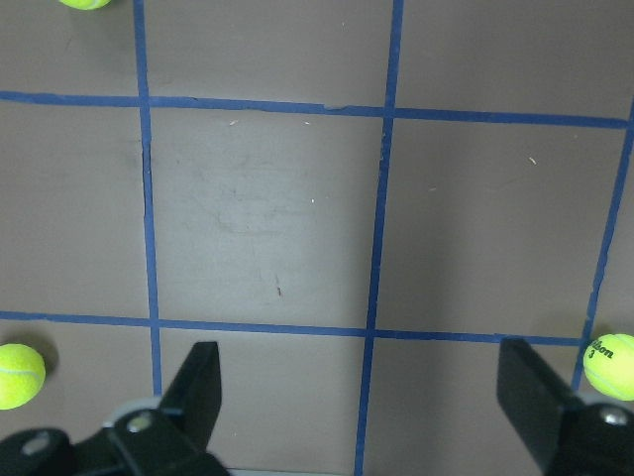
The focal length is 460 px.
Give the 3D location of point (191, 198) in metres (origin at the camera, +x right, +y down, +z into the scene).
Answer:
(-0.138, -0.039, 0.479)

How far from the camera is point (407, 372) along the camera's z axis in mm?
531

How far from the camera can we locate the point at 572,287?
0.502 metres

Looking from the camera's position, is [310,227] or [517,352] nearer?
[517,352]

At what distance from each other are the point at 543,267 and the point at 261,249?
0.994 feet

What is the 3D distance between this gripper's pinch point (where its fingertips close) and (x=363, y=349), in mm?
377

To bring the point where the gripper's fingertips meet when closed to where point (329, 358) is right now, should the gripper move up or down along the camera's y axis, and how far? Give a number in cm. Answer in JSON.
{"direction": "down", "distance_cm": 10.0}

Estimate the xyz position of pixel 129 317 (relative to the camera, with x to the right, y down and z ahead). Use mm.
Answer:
(-218, 91, 516)

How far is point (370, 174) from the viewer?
0.471 m

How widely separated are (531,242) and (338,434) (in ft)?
1.030

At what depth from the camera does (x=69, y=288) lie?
50.7 cm

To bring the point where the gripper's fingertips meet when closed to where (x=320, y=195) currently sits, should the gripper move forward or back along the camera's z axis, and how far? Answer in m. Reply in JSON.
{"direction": "forward", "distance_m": 0.318}

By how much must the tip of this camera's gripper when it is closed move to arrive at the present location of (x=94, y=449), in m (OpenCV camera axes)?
(-0.060, 0.007, -0.061)

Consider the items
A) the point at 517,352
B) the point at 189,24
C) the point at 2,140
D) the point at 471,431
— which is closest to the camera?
the point at 517,352

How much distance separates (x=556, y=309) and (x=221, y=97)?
420 mm

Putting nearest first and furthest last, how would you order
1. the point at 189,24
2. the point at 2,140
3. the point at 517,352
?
the point at 517,352 → the point at 189,24 → the point at 2,140

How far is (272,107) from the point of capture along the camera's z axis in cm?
45.4

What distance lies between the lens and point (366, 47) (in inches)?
17.29

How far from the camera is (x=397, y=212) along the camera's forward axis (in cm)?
48.2

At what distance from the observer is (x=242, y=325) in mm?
517

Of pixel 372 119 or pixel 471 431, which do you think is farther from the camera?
pixel 471 431

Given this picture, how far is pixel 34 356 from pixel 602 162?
2.078 ft

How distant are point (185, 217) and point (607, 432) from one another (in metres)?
0.445

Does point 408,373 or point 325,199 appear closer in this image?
point 325,199

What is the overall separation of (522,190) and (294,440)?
38.6cm

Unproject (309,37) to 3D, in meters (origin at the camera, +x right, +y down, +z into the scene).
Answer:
(-0.015, -0.188, 0.437)

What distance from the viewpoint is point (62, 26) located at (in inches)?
17.15
